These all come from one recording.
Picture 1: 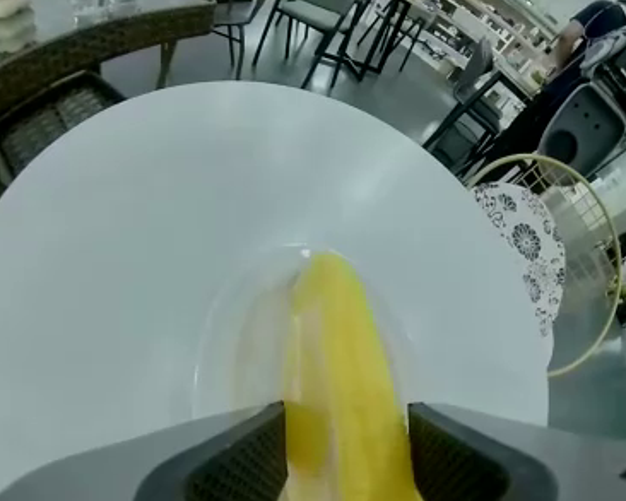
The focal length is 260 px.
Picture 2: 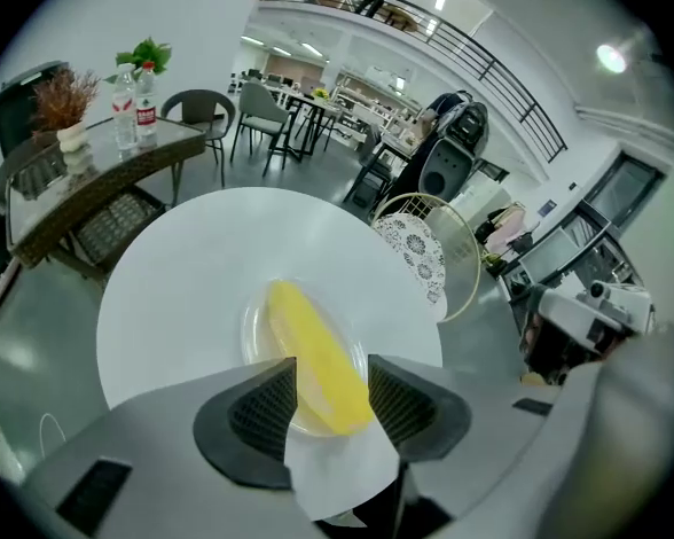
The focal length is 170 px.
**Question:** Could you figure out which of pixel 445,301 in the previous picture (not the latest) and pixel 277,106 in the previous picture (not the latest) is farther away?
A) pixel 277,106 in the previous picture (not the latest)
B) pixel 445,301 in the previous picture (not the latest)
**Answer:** A)

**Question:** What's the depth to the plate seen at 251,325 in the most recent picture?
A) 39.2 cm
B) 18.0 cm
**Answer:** B)

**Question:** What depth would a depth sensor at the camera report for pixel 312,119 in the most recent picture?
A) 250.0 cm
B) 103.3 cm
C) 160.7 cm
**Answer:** C)

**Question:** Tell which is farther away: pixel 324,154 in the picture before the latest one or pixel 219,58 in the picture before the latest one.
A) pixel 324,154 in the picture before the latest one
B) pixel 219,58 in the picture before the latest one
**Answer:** B)

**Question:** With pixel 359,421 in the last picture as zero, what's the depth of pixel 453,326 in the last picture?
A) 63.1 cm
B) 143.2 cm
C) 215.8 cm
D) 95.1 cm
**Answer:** B)

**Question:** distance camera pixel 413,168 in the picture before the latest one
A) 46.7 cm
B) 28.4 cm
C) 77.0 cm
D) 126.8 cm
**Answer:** B)

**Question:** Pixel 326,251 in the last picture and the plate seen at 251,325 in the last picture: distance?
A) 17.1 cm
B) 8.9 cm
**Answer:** A)

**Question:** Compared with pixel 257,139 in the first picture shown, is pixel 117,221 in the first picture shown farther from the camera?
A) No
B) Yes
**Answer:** A)

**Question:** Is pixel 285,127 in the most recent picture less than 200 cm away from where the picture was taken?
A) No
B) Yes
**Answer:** B)

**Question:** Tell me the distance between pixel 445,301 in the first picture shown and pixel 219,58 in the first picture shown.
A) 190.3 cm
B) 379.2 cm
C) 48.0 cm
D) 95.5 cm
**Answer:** A)

